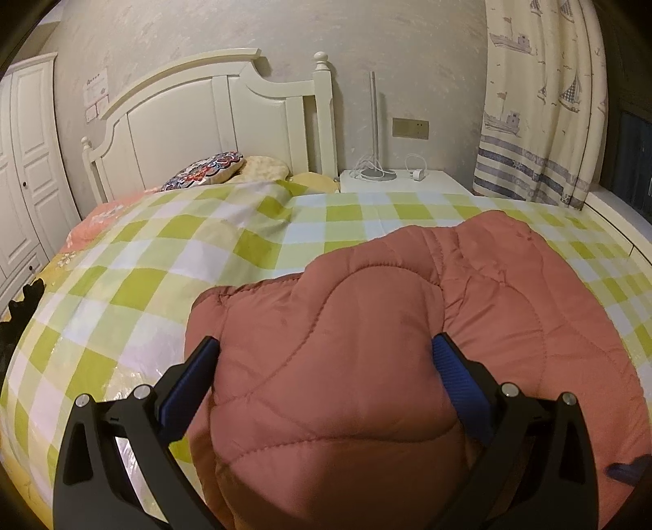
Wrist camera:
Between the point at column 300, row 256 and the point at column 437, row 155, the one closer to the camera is the point at column 300, row 256.
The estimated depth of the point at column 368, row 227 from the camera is 36.3 cm.
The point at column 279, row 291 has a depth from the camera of 12.6 cm.
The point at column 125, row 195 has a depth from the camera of 111.7 cm.
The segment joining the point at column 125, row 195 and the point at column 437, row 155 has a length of 175.0 cm.
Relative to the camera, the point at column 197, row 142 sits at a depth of 97.9 cm.
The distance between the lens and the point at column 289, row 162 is 105.8 cm.
